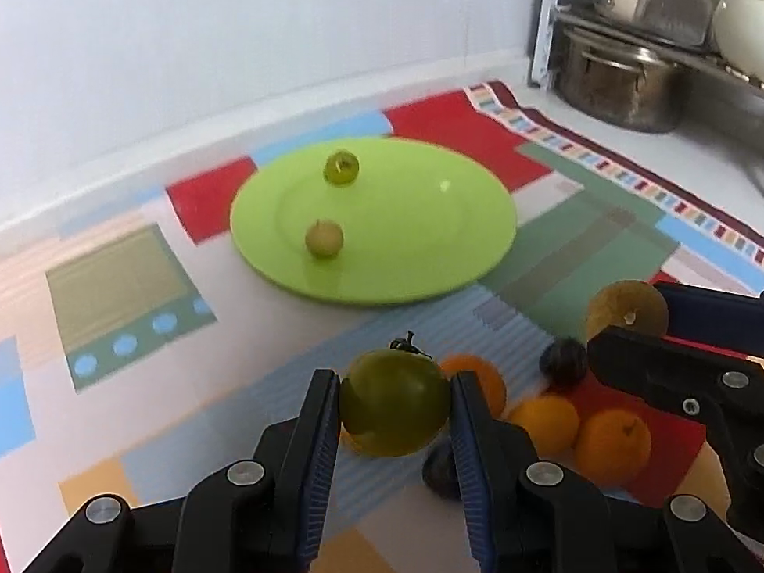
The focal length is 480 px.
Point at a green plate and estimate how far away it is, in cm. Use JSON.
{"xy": [423, 216], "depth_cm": 38.5}
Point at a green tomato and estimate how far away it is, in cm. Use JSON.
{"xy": [392, 395], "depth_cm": 10.8}
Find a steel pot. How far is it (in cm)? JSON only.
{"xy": [615, 82], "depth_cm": 53.8}
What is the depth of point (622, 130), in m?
0.567
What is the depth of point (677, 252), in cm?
36.7
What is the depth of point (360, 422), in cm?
11.0
